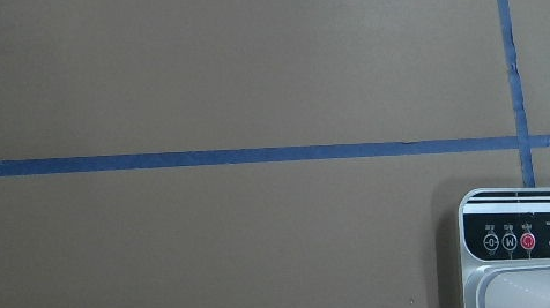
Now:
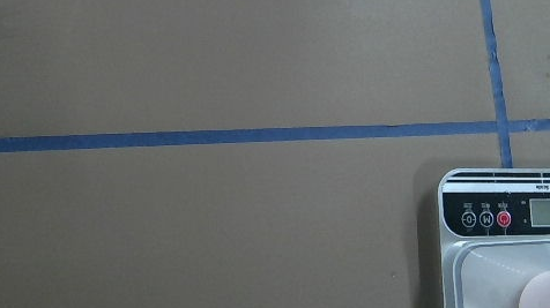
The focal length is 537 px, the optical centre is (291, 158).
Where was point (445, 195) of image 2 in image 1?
[466, 216]
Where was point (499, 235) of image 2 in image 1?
[523, 259]
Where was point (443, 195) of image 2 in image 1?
[463, 216]
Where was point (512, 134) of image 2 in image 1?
[534, 149]
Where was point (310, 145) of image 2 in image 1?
[322, 165]
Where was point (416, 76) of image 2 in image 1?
[433, 90]
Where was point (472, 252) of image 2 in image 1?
[496, 277]
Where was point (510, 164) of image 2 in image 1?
[532, 182]
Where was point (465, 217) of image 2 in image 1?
[487, 240]
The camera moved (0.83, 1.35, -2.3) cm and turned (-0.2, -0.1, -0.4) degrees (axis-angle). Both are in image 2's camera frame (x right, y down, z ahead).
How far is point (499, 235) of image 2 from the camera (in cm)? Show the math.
Same point in image 1: (523, 259)
Lens distortion: small
Corrected for the turn = (523, 259) rotated by (0.2, 0.1, 0.4) degrees = (523, 259)
Shift in x = 523 - 499 = 24 px
Pixels from centre = 523 - 291 = 232 px
Depth = (focal length * move right - pixels from centre * move ahead) / shift = (537 * 0.83 - 232 * (-2.3)) / 24 = (445.71 - (-533.6)) / 24 = 979.31 / 24 = 40.8 cm
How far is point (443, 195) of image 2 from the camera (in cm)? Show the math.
Same point in image 1: (463, 216)
Lens distortion: small
Corrected for the turn = (463, 216) rotated by (0.2, 0.1, 0.4) degrees = (464, 215)
Shift in x = 464 - 443 = 21 px
Pixels from centre = 464 - 291 = 173 px
Depth = (focal length * move right - pixels from centre * move ahead) / shift = (537 * 0.83 - 173 * (-2.3)) / 21 = (445.71 - (-397.9)) / 21 = 843.61 / 21 = 40.2 cm
